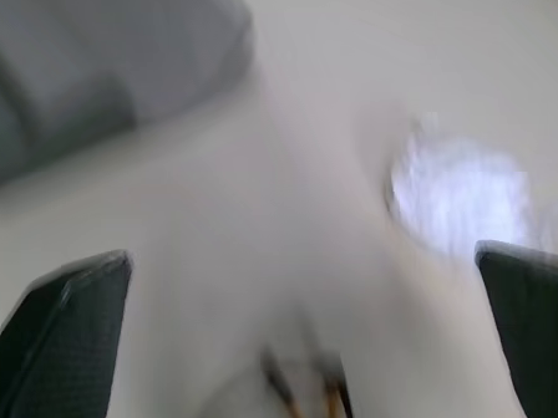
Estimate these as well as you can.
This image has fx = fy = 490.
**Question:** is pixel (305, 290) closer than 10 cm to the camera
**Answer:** no

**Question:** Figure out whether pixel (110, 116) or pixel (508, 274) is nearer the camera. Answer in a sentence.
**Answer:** Pixel (508, 274) is closer.

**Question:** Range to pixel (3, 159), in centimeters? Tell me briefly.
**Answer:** Somewhere near 15.1 cm.

